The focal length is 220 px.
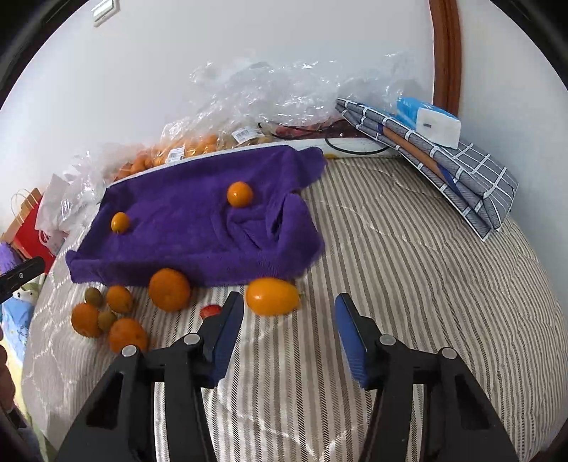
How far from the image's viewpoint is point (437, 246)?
0.197m

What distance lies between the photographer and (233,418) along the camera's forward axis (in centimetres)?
11.8

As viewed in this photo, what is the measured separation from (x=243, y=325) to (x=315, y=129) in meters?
0.323

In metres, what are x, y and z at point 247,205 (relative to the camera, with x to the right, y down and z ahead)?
(-0.049, -0.043, 0.258)

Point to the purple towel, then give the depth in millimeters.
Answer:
[185,227], 257 millimeters

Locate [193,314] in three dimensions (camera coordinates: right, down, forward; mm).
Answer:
(-88, 68, 183)

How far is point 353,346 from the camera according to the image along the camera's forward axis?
8.1cm

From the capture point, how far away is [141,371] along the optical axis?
0.184 feet

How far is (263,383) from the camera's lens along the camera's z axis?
137mm

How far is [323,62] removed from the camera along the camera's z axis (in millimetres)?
320

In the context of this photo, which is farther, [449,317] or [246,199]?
[246,199]

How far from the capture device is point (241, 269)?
7.18 inches

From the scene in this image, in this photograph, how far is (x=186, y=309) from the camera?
18.7 cm

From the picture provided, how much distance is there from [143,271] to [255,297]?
12.8cm

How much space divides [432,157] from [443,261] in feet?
0.430

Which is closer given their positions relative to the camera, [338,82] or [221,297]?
[221,297]

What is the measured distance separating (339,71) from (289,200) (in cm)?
33.7

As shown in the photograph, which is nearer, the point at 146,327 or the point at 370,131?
the point at 146,327
